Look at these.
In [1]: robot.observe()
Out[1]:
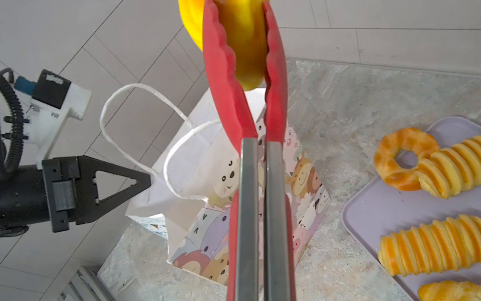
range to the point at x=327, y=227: 18.8 in
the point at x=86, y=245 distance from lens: 29.0 in
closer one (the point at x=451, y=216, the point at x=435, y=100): the point at x=451, y=216
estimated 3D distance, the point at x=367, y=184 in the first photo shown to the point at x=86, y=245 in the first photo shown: 27.6 in
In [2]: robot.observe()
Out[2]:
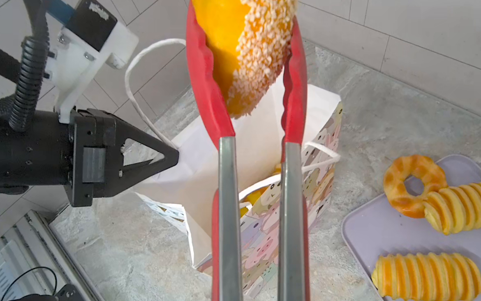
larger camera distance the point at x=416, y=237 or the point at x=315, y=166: the point at x=416, y=237
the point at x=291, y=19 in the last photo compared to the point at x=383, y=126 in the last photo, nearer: the point at x=291, y=19 in the last photo
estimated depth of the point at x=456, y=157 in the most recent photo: 18.8 in
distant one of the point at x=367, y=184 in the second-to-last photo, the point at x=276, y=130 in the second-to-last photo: the point at x=367, y=184 in the second-to-last photo
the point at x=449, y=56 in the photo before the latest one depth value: 20.8 in
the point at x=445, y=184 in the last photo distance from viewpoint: 17.3 in
